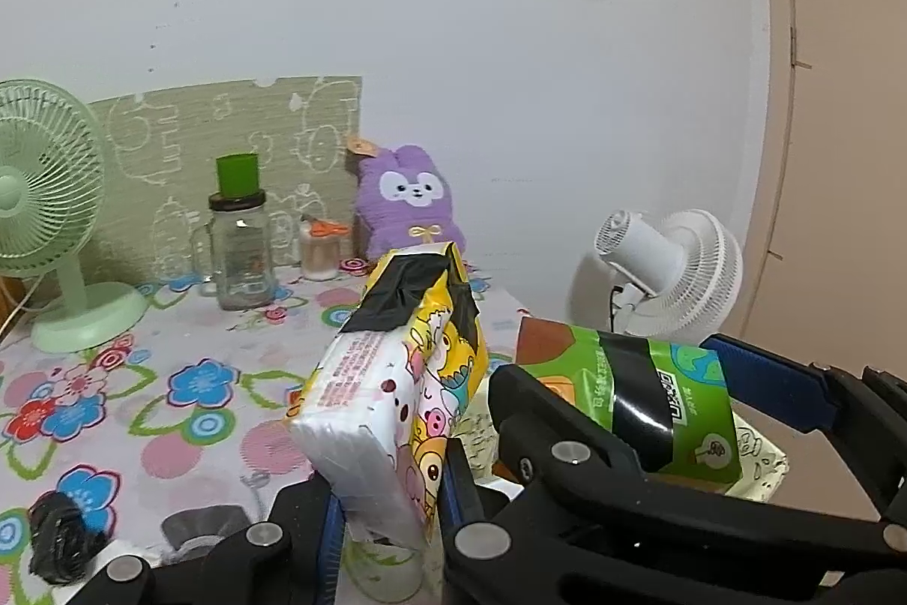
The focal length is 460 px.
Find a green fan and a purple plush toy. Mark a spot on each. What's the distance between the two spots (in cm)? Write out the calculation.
Green fan: pixel (19, 171), depth ≈ 32.0 cm
Purple plush toy: pixel (402, 202), depth ≈ 59.7 cm
Offset across the image ≈ 37.6 cm
Depth offset = 59.7 - 32.0 = 27.7 cm
Total distance = sqrt(offset across the image^2 + depth offset^2) = sqrt(37.6^2 + 27.7^2) = 46.7 cm
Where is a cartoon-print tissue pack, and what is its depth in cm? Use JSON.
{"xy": [385, 394], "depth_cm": 8.6}
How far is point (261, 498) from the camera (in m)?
0.303
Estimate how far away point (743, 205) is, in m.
0.932
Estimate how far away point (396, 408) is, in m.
0.088
